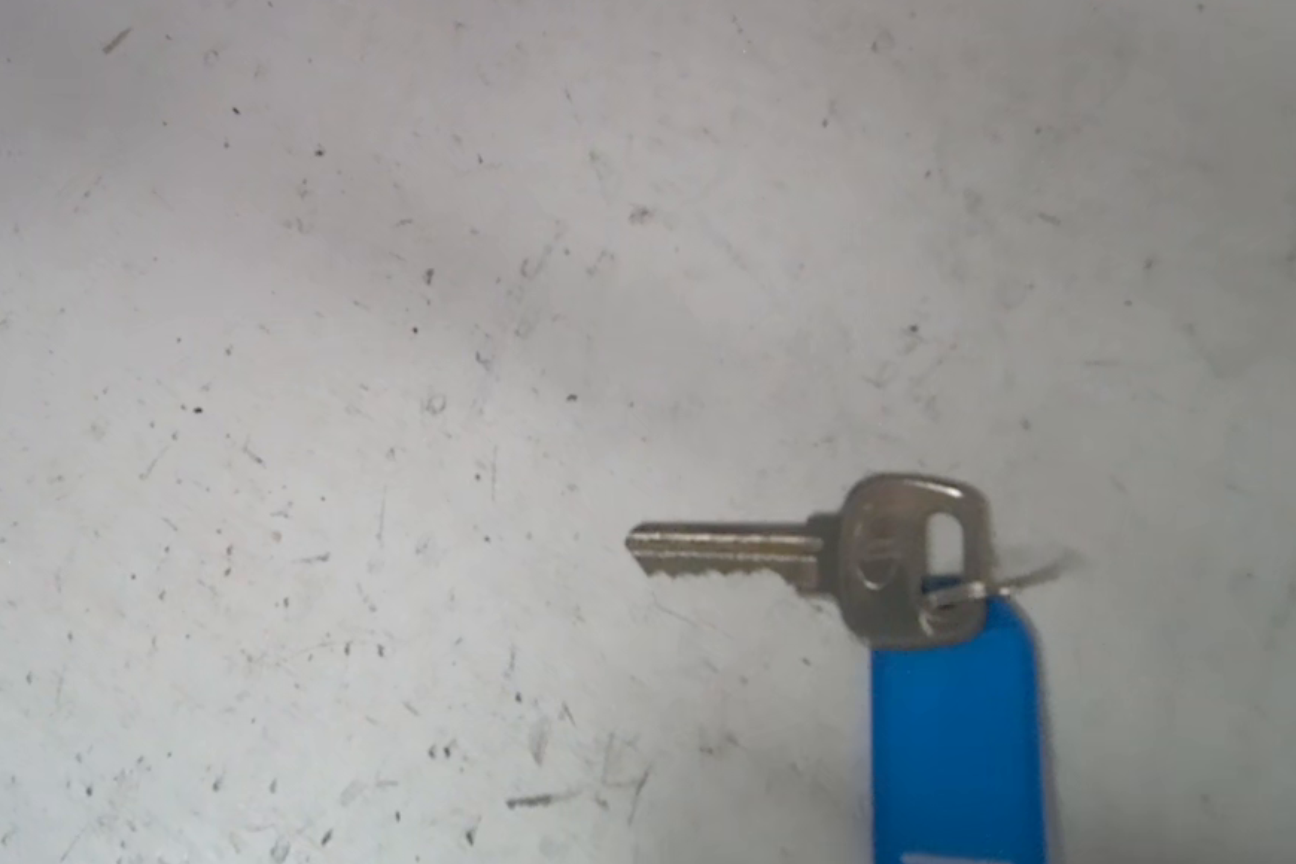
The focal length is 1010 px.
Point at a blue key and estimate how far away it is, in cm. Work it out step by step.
Position in the image: (960, 697)
Edge pixels: (873, 784), (1044, 778)
Apparent span = √((1044 - 873)² + (784 - 778)²) = 171 px
Actual span ≈ 2.2 cm
Depth = focal length · actual span / apparent span = 1010 · 2.2 / 171 = 13.0 cm
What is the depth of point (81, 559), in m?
0.195
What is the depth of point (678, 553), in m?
0.161
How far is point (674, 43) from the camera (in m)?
0.190
